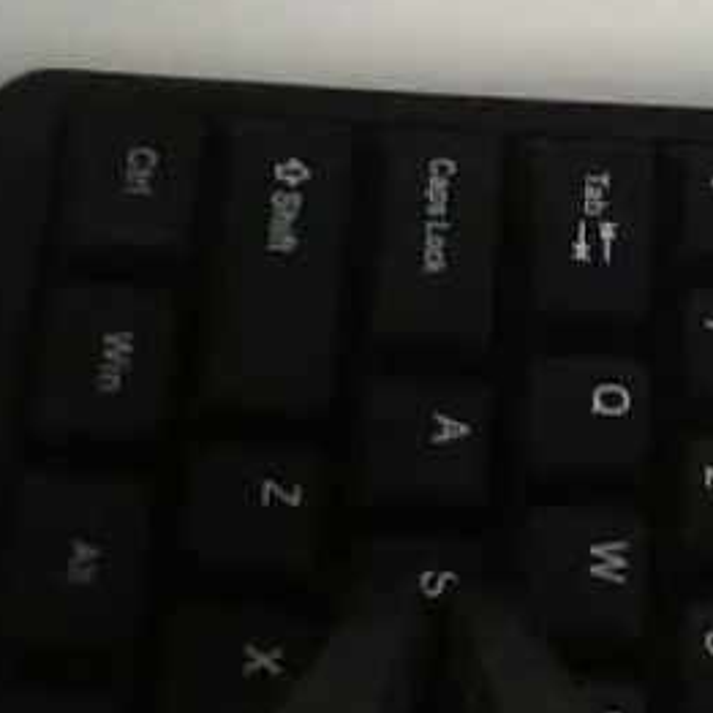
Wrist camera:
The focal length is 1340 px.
Compared to the key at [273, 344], is the keyboard at [692, 376] more to the left or to the right in this photo? -> right
Is the key wider than what fits between fingers that open to 3cm? True or false? -> false
